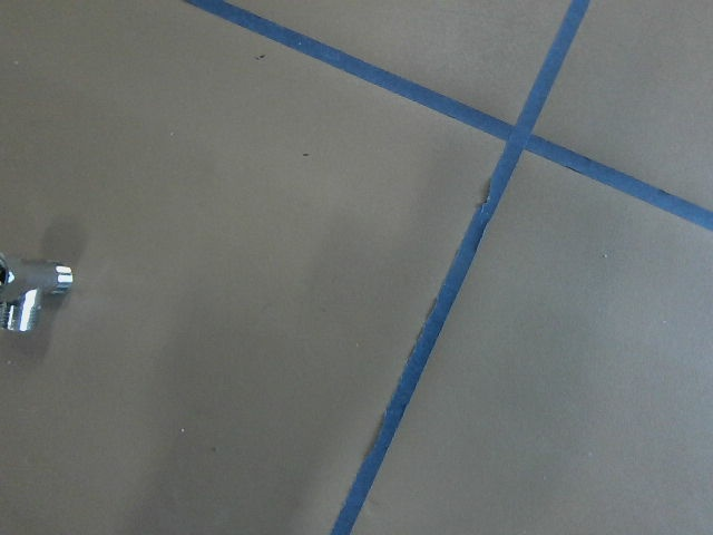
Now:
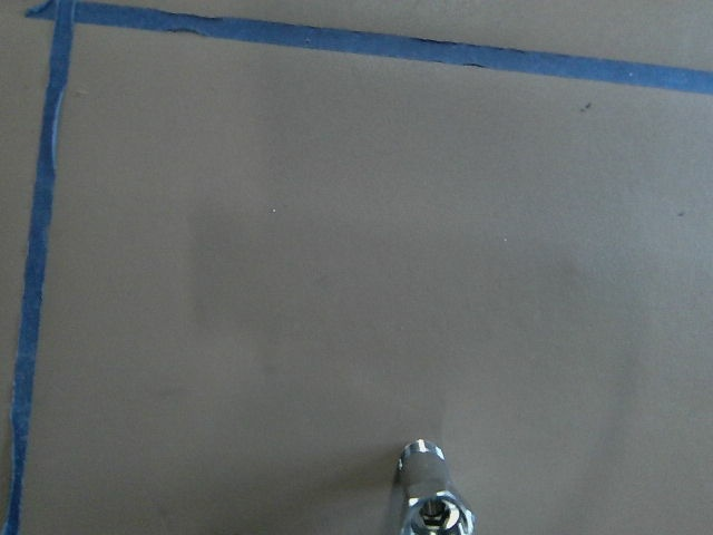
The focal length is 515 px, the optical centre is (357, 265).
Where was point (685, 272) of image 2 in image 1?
[295, 198]
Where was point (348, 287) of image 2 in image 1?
[48, 133]
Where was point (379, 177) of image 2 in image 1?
[98, 62]
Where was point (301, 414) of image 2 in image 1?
out of view
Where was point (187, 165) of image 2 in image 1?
out of view
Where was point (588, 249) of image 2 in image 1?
[230, 159]
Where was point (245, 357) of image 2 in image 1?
out of view
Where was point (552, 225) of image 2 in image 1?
[209, 134]
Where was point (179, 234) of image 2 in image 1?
out of view
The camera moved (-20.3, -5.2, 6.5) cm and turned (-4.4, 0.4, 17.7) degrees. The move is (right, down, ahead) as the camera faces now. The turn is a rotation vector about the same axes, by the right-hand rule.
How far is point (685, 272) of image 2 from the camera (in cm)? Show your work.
In image 1: (295, 198)
Lens distortion: small
With the camera's turn undone = (295, 198) rotated by (4.4, -0.4, -17.7) degrees = (267, 181)
Disparity in x = 267 - 685 = -418 px
Pixels from centre = 267 - 357 = -90 px
Depth = (focal length * move right - pixels from centre * move ahead) / disparity = (515 * (-20.3) - (-90) * 6.5) / (-418) = (-10454.5 - (-585)) / (-418) = -9869.5 / (-418) = 23.6 cm
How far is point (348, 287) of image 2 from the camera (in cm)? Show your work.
In image 1: (48, 133)
Lens distortion: small
With the camera's turn undone = (48, 133) rotated by (4.4, -0.4, -17.7) degrees = (6, 194)
Disparity in x = 6 - 348 = -342 px
Pixels from centre = 6 - 357 = -351 px
Depth = (focal length * move right - pixels from centre * move ahead) / disparity = (515 * (-20.3) - (-351) * 6.5) / (-342) = (-10454.5 - (-2281.5)) / (-342) = -8173 / (-342) = 23.9 cm
